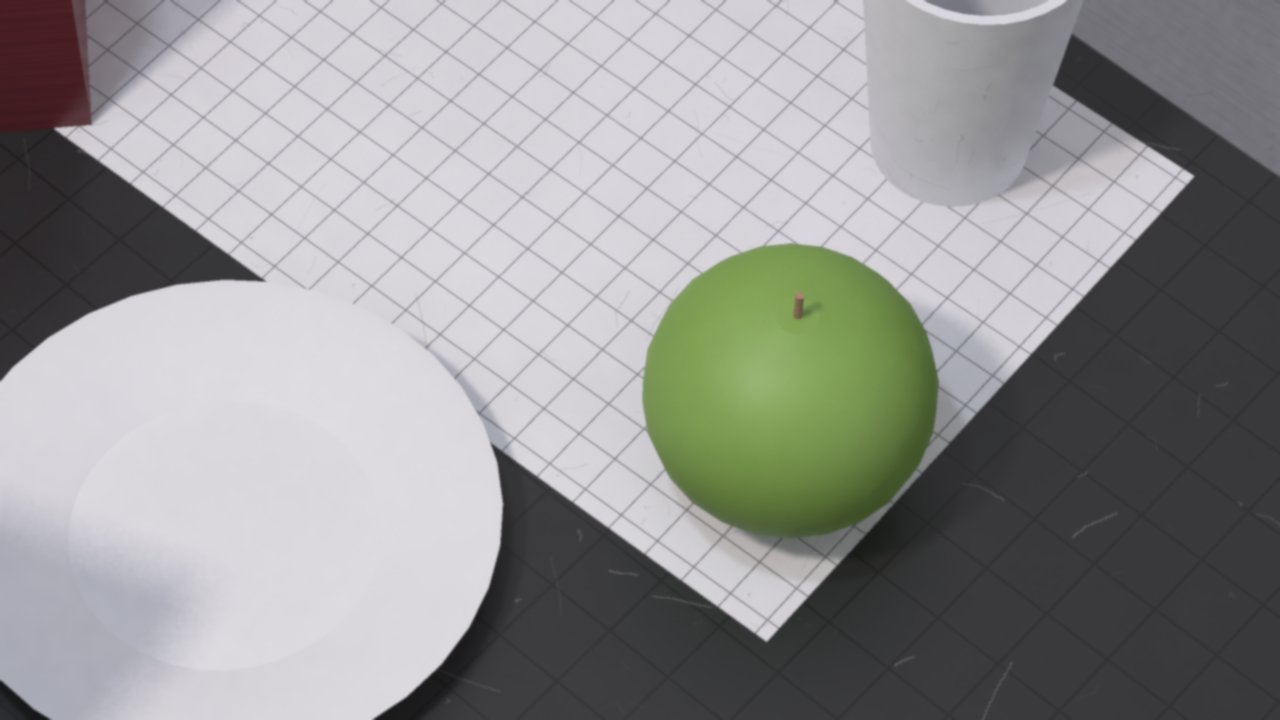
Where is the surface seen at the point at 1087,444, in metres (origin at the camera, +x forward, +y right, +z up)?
(1.156, 0.131, -0.025)

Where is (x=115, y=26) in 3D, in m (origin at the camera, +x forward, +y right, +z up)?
(1.231, -0.163, 0.104)

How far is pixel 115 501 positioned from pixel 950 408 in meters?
0.24

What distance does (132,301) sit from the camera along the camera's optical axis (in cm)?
115.7

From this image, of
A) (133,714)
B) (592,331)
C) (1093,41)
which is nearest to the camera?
(133,714)

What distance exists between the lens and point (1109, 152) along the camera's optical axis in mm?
1213

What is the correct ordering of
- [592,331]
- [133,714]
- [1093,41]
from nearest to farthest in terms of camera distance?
[133,714], [592,331], [1093,41]

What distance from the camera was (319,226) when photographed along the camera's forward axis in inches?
46.90

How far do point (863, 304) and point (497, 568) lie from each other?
5.21 inches

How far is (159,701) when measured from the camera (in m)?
1.09

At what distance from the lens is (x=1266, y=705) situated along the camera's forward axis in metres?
1.11

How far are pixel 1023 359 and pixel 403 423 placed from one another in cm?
18.5

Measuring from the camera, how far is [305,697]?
1091 mm

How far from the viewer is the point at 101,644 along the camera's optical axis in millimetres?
1104

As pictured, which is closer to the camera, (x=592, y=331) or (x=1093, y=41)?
(x=592, y=331)

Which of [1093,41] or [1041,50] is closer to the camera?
[1041,50]

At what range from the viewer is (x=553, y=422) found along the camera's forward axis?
1.16m

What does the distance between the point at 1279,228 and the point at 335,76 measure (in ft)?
0.96

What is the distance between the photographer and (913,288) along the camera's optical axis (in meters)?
1.18

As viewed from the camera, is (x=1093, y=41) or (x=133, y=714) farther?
(x=1093, y=41)

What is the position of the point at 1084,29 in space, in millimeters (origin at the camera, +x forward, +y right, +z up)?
(2158, 243, 181)

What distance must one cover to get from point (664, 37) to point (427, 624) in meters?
0.23

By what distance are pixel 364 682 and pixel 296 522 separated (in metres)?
0.06
